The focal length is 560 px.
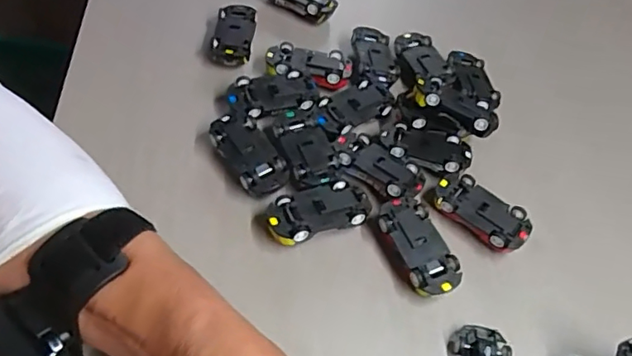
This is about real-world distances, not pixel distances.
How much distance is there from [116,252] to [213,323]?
0.059m

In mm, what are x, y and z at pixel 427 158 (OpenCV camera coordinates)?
(76, -13, 385)

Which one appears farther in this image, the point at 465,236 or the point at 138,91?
the point at 138,91

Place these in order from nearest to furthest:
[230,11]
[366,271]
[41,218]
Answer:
[41,218] → [366,271] → [230,11]

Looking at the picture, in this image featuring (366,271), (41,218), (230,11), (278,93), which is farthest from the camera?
(230,11)

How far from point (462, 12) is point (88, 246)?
0.608 meters

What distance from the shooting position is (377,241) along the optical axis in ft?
1.172

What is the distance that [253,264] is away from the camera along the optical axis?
0.335m

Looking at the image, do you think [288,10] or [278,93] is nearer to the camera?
[278,93]

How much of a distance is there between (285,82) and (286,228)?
122 mm

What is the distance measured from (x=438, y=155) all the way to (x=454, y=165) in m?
0.013

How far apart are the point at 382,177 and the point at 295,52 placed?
0.125m

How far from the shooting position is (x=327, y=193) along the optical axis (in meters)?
0.355

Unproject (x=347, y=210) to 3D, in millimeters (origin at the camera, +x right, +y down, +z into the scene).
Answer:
(19, 20, 344)

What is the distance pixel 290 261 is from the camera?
0.339 meters

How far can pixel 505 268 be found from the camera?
0.363 m

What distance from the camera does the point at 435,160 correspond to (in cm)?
38.5

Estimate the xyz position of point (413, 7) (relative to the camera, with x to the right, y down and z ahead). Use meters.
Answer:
(0.122, -0.213, 0.707)

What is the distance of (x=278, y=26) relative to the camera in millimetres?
478

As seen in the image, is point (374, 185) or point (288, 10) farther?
point (288, 10)

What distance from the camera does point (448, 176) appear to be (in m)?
0.384

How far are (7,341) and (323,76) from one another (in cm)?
26.6

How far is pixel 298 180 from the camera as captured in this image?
36.0 cm
